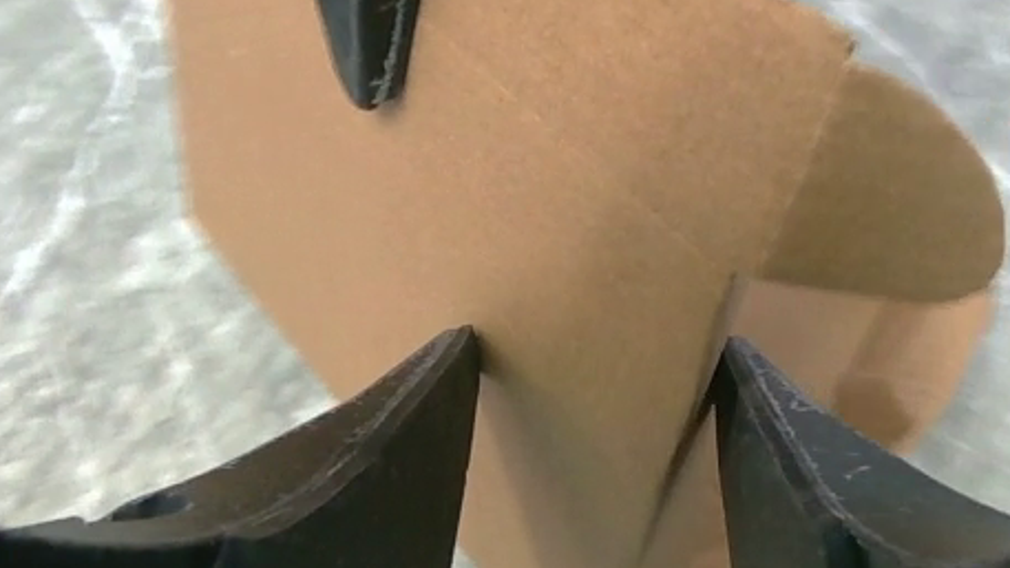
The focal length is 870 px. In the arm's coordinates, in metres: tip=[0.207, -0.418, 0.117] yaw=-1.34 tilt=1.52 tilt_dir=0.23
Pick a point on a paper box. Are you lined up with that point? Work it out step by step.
Paper box: at (639, 158)
Spot straight below the gripper: (594, 353)
Error right in the picture ≈ 0.011 m
Error up in the picture ≈ -0.010 m (measured in the arm's xy plane; from this camera angle, the point appears above the landing spot)
Picture right, in the arm's axes = (cos(yaw), sin(yaw)) = (cos(-1.34), sin(-1.34)) = (0.229, -0.973)
Picture up, in the arm's axes = (-sin(yaw), cos(yaw)) = (0.973, 0.229)
Move = error right × picture right + error up × picture up = 0.011 × (0.229, -0.973) + (-0.010) × (0.973, 0.229) = (-0.007, -0.013) m
New position = tip + move = (0.207, -0.418) + (-0.007, -0.013) = (0.200, -0.431) m
Distance to move = √((-0.007)² + (-0.013)²) = 0.015 m
Lined up (within 0.02 m)? 0.015 < 0.02, so yes
